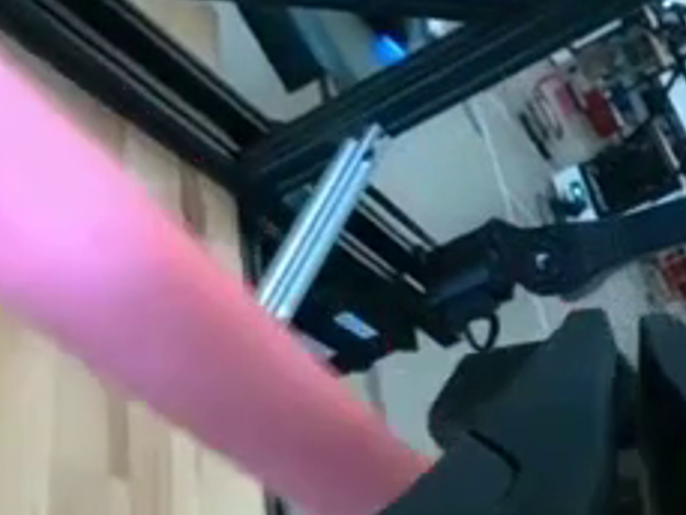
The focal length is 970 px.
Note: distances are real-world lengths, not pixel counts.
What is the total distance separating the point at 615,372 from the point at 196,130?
542 mm

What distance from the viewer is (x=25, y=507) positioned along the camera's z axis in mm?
404

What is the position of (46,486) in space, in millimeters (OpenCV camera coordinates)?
(-112, 89, 417)

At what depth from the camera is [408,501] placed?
0.220ft

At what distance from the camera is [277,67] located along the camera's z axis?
73.6 centimetres

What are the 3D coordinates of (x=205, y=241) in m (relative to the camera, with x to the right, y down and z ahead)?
(-0.077, -0.011, 0.600)

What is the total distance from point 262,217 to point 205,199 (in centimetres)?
4.9

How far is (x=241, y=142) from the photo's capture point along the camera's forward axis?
65.2cm

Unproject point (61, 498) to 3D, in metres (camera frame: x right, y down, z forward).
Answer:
(-0.107, 0.094, 0.420)

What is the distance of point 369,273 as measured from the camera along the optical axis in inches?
29.46

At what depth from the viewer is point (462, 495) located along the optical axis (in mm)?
67

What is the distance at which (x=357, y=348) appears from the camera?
2.603ft

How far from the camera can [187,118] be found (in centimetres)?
60.8

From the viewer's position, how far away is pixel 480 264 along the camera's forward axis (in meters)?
0.79
